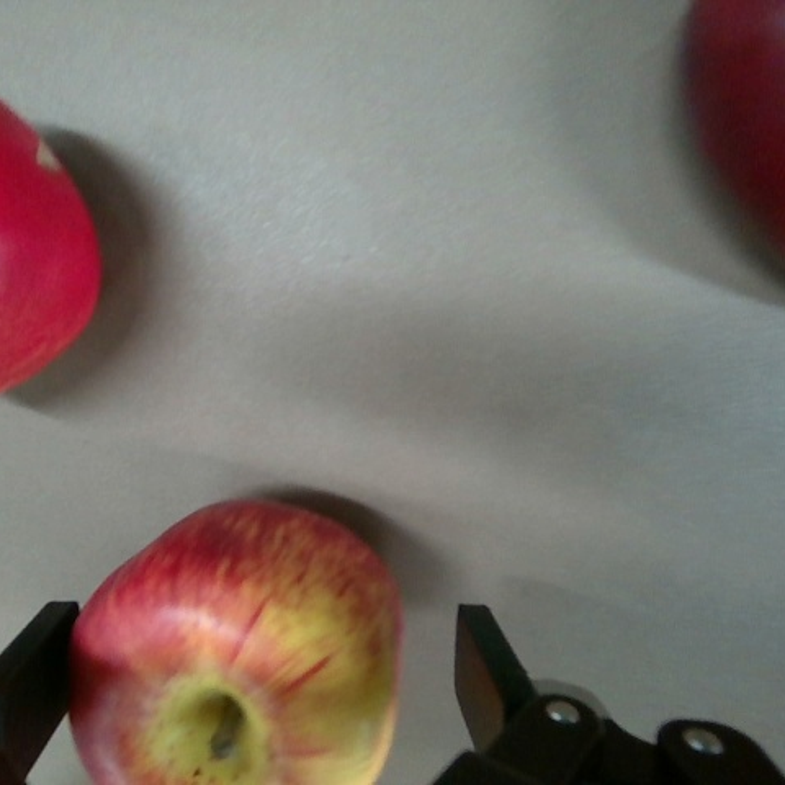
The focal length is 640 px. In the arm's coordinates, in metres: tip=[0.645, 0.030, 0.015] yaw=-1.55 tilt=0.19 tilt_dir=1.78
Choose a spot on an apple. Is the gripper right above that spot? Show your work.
Apple: at (234, 650)
Going straight down, the gripper lands at: (267, 639)
Offset right in the image ~ 0.005 m (measured parallel to the ground, though from here the point appears left of the landing spot)
Offset up in the image ~ 0.022 m
Image right, in the arm's axes = (cos(yaw), sin(yaw)) = (cos(-1.55), sin(-1.55)) = (0.021, -1.000)
Image up, in the arm's axes = (-sin(yaw), cos(yaw)) = (1.000, 0.021)
Move = offset right * image right + offset up * image up = 0.005 * (0.021, -1.000) + 0.022 * (1.000, 0.021) = (0.022, -0.005) m
New position = tip + move = (0.645, 0.030) + (0.022, -0.005) = (0.667, 0.025) m
Length of the move = sqrt(0.022**2 + (-0.005)**2) = 0.023 m
Lined up (within 0.02 m)? 0.023 >= 0.02, so no
